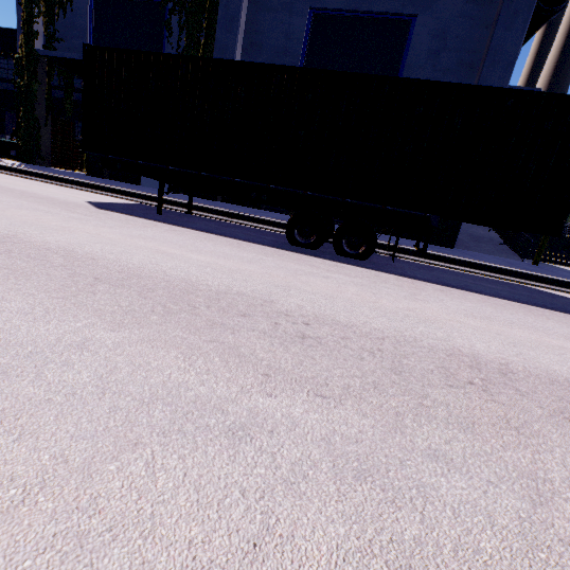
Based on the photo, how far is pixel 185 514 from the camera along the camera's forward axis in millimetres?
1054

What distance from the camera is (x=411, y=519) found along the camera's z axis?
1.23 meters

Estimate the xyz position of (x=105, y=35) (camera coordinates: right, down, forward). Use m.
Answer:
(-8.17, -11.28, 15.31)

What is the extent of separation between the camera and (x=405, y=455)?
5.12 ft

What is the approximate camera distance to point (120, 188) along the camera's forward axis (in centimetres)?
1146

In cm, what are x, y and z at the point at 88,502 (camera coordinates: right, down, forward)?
(-62, 69, 102)

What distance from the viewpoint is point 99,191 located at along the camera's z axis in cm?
1127

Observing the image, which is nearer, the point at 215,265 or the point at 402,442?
the point at 402,442

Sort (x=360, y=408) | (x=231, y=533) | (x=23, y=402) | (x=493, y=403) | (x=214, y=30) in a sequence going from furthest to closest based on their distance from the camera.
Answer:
1. (x=214, y=30)
2. (x=493, y=403)
3. (x=360, y=408)
4. (x=23, y=402)
5. (x=231, y=533)

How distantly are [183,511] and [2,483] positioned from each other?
58 centimetres

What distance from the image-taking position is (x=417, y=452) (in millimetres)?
1595

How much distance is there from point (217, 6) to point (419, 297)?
48.1 feet

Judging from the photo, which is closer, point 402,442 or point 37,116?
point 402,442

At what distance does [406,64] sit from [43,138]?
17244mm

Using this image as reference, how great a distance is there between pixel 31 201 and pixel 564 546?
341 inches

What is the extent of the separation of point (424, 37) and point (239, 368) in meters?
15.2

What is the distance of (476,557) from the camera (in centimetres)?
113

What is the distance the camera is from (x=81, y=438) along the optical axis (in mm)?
1255

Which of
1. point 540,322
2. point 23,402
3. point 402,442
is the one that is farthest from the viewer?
point 540,322

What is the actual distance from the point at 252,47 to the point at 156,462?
1644 centimetres

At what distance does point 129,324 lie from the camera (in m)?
2.27

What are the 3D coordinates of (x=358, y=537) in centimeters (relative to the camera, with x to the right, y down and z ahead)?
(24, 84, 111)

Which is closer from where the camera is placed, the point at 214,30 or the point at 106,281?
the point at 106,281
